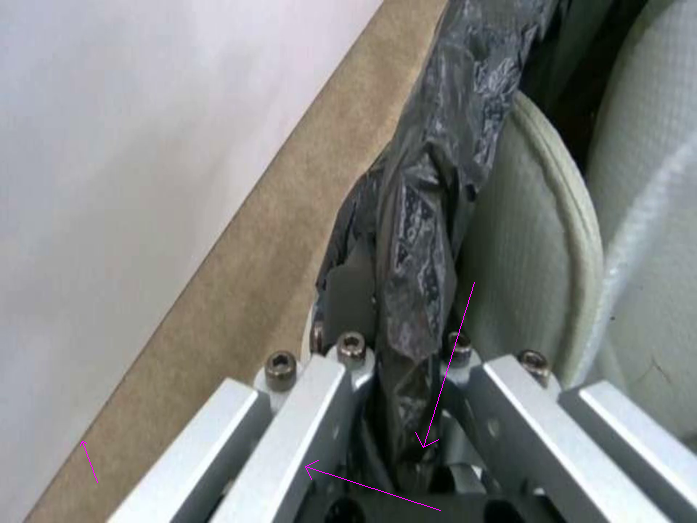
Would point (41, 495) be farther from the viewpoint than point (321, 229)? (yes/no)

No

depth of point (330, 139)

72.3 centimeters

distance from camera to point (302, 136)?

70.9 centimeters

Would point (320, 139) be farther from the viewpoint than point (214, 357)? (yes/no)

Yes

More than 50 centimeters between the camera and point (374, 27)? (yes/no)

Yes

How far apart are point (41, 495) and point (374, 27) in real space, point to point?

91.5 centimeters

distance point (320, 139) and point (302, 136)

3.7 centimeters

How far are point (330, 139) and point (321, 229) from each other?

16.5 centimeters

